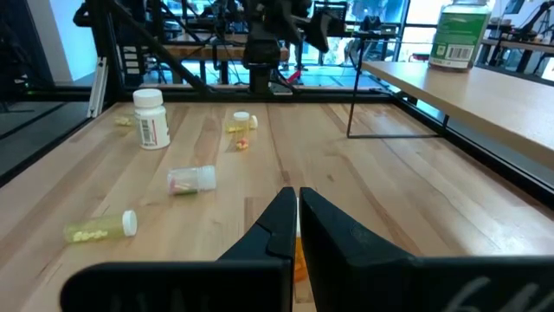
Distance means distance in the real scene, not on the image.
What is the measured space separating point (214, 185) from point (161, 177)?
0.09m

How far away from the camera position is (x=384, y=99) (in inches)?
30.75

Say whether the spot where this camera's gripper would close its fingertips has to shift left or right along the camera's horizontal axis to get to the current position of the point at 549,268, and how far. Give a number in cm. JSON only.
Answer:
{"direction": "right", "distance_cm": 2.4}

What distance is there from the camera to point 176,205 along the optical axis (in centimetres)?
35.1

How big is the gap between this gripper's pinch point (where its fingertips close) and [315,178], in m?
0.31

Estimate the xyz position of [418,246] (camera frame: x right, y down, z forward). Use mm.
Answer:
(156, 103, 304)

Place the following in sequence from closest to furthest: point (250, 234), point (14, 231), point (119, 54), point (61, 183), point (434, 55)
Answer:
point (250, 234), point (14, 231), point (61, 183), point (434, 55), point (119, 54)

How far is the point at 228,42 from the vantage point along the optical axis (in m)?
1.89

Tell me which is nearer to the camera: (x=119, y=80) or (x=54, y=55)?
(x=119, y=80)

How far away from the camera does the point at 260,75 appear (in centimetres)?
72.7

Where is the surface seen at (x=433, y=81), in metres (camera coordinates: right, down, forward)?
(0.211, -0.095, 0.371)

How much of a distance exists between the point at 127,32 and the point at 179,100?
22.0cm

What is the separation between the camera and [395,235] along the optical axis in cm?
31.7

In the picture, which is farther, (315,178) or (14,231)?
(315,178)

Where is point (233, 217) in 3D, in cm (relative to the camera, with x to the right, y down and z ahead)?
(-5.1, 7.8, 33.5)

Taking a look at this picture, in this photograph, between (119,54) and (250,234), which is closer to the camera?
(250,234)

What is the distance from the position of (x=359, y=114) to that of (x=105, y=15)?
63.6 centimetres

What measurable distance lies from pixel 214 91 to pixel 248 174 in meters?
0.40

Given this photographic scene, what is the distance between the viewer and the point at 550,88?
0.36 m

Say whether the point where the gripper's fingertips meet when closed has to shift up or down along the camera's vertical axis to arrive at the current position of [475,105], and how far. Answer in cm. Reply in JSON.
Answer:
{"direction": "up", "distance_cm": 6.6}

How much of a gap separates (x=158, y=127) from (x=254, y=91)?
1.097ft

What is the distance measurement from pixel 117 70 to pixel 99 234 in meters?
0.54

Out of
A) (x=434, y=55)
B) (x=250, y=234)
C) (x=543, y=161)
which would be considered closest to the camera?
(x=250, y=234)

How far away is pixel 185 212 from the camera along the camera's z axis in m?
0.34

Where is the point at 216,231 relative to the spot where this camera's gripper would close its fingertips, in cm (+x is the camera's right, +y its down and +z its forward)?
(-7.6, 7.0, 20.4)

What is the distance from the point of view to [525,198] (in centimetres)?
38.8

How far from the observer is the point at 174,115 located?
2.092 ft
